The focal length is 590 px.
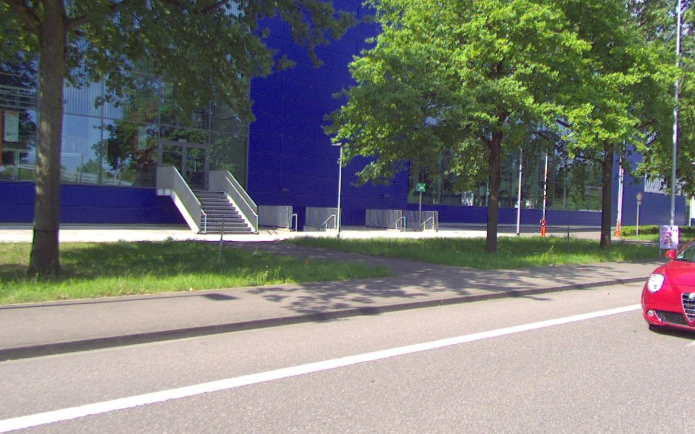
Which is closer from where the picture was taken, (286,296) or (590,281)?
(286,296)

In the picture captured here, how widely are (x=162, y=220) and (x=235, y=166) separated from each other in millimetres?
14436

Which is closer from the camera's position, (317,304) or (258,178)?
(317,304)

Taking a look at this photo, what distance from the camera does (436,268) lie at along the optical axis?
15.0m

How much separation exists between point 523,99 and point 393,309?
11.1 meters

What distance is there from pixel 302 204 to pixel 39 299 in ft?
82.7

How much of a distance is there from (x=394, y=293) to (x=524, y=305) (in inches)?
89.6

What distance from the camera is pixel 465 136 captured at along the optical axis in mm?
25385

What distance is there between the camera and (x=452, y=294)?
10866 mm

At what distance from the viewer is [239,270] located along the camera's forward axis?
13.3m

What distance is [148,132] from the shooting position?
128 feet

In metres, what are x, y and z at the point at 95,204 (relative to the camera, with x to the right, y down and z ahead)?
(-11.28, -0.52, 26.04)

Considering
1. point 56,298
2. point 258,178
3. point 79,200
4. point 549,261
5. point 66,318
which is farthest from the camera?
point 258,178

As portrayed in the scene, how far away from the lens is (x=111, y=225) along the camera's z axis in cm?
2662

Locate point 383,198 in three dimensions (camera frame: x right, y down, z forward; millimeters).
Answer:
(2267, -1151, 37716)

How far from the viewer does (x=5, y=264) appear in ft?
46.2

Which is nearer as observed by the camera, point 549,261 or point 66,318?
point 66,318

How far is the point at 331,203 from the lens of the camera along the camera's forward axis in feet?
115

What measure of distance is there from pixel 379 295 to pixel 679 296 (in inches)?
181

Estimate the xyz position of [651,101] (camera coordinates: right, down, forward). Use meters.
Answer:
(11.54, -4.25, 22.56)

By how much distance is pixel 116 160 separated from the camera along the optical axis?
40405 millimetres

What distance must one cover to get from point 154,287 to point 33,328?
3.04m

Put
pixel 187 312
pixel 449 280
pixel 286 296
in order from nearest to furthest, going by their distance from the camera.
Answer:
pixel 187 312
pixel 286 296
pixel 449 280
